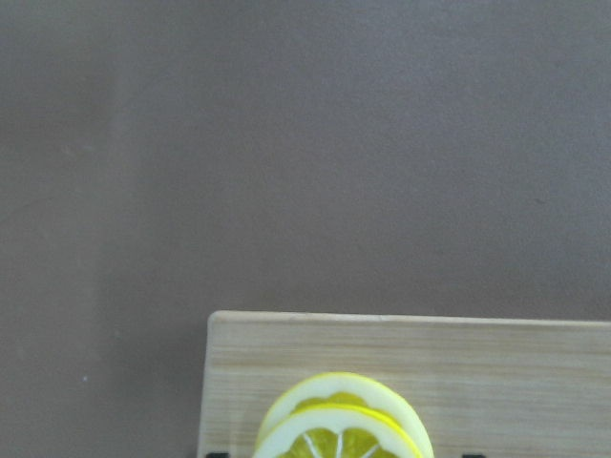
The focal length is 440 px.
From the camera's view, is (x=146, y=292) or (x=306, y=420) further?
(x=146, y=292)

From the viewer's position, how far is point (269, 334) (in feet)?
0.557

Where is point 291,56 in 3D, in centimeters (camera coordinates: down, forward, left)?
(-8.0, 20.7, 0.7)

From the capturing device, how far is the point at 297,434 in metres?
0.132

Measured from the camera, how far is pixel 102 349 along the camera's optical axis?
0.186m

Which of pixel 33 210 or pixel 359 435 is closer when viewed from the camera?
pixel 359 435

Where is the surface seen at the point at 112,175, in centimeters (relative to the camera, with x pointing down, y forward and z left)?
(-2.4, 20.2, 8.9)

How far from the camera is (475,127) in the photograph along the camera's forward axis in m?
0.192

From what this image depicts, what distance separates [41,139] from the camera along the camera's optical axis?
8.23 inches

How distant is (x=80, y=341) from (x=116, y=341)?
1.6 centimetres

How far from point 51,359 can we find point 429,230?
0.169 meters

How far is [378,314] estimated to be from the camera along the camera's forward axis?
0.179 m

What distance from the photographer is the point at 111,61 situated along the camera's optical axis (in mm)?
214

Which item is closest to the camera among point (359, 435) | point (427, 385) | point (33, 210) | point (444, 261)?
point (359, 435)

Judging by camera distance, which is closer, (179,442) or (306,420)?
(306,420)

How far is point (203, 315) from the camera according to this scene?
7.30 inches

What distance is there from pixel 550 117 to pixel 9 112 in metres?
0.251

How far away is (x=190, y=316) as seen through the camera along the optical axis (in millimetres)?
186

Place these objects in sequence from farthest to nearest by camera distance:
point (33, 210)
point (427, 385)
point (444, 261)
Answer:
point (33, 210)
point (444, 261)
point (427, 385)

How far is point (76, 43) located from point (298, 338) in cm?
18.1

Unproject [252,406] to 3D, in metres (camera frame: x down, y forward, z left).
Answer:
(0.067, 0.165, 0.020)

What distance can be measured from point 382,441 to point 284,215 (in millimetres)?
98

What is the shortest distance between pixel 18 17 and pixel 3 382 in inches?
7.04
